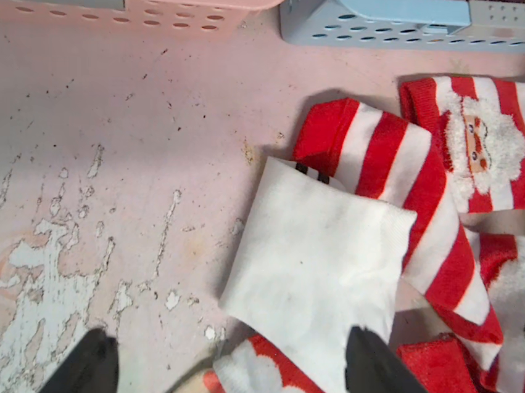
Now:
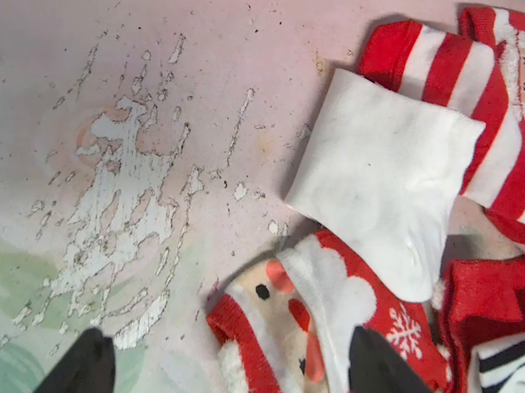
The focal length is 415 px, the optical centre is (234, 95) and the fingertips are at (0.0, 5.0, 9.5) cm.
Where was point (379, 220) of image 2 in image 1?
[313, 323]
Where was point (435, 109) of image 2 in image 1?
[365, 202]
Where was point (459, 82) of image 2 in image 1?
[395, 164]
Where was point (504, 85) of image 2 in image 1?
[447, 161]
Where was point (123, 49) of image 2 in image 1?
[39, 170]
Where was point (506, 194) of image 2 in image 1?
[441, 284]
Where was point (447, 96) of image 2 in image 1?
[384, 177]
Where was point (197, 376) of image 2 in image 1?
out of view
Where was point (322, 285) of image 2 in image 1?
out of view
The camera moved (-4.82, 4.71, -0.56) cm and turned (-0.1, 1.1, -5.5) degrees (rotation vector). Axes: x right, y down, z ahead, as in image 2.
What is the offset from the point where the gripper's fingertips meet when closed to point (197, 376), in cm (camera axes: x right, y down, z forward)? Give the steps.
In image 1: out of view, so can't triangulate
Estimated depth ≈ 19.9 cm
Right of the camera ≈ -1.8 cm
Down from the camera ≈ 12.5 cm
Offset = (right, down, depth) - fingertips = (-1.8, 12.5, 19.9) - (0.0, 5.0, 9.5) = (-1.8, 7.5, 10.4) cm
Between the fingers? no
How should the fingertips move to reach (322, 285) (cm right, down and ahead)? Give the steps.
In image 1: out of view, so can't triangulate
Estimated depth ≈ 20.2 cm
Right of the camera ≈ 4.3 cm
Down from the camera ≈ 8.6 cm
Offset = (right, down, depth) - fingertips = (4.3, 8.6, 20.2) - (0.0, 5.0, 9.5) = (4.3, 3.6, 10.7) cm
Between the fingers? no
